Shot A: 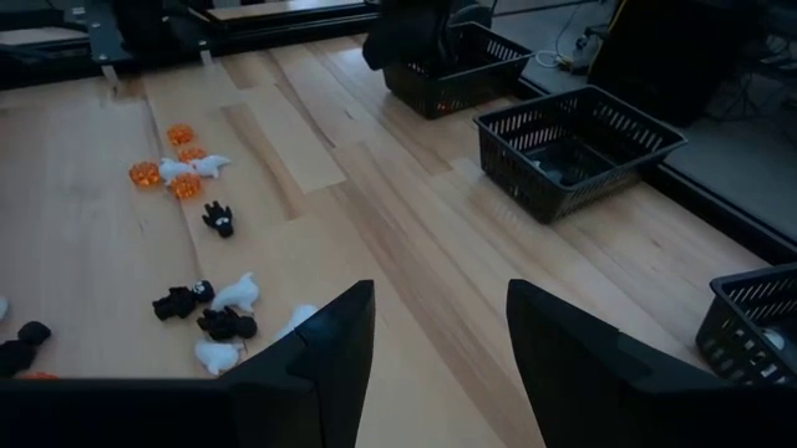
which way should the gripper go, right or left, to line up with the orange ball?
left
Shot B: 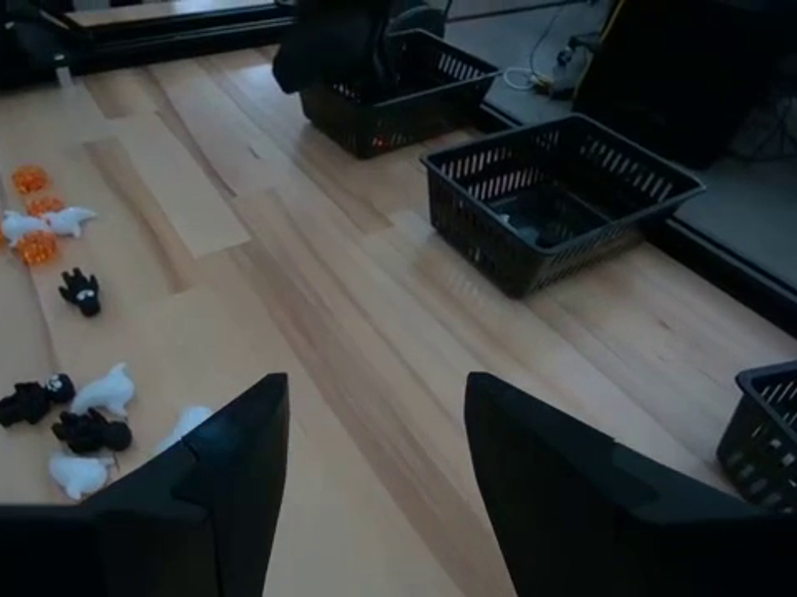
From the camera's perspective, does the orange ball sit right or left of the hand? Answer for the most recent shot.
left
